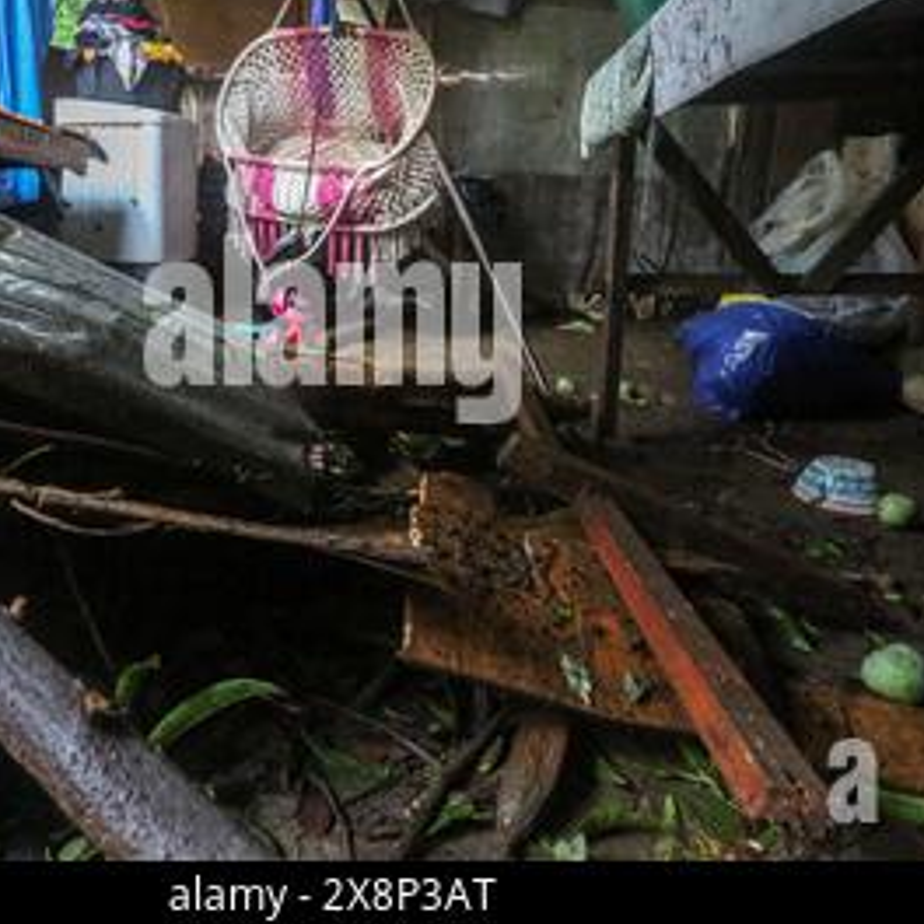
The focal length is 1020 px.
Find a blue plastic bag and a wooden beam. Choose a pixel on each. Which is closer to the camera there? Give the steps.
Blue plastic bag: at (782, 365), depth ≈ 262.2 cm
Wooden beam: at (838, 292), depth ≈ 225.3 cm
Compare the depths: 225.3 < 262.2
Closer: wooden beam
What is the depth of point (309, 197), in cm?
280.3
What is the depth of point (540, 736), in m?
1.255
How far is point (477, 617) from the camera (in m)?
1.281
